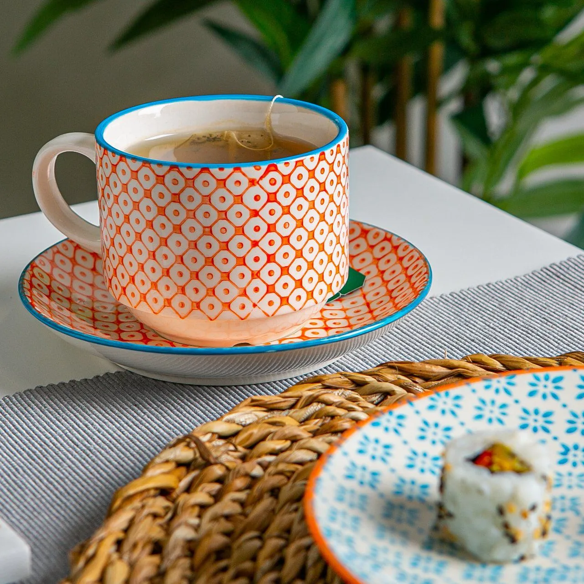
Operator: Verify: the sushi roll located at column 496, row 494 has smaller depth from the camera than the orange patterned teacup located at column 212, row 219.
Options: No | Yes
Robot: Yes
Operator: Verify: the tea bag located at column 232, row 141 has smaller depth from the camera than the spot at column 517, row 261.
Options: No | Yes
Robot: Yes
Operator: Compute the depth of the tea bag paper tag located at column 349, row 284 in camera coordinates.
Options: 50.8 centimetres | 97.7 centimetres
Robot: 50.8 centimetres
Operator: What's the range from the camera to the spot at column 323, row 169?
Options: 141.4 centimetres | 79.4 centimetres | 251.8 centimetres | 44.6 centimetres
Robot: 44.6 centimetres
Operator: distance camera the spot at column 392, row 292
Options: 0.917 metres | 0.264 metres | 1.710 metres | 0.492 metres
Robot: 0.492 metres
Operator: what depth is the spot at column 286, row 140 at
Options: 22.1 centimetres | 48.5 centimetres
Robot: 48.5 centimetres
